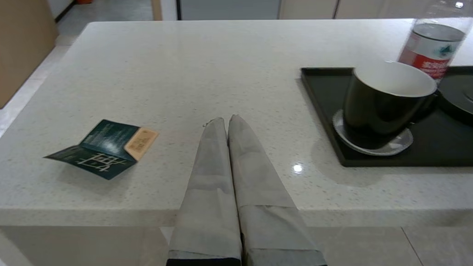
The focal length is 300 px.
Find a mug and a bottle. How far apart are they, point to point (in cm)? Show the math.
Mug: pixel (391, 95), depth ≈ 33.6 cm
Bottle: pixel (440, 30), depth ≈ 39.3 cm
Offset across the image ≈ 13.9 cm
Depth offset = 39.3 − 33.6 = 5.7 cm
Distance = √(offset across the image² + depth offset²) = √(13.9² + 5.7²) = 15.0 cm
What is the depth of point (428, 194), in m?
0.36
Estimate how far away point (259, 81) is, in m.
0.56
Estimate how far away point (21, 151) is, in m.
0.42
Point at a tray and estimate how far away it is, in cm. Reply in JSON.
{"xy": [450, 144], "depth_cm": 41.8}
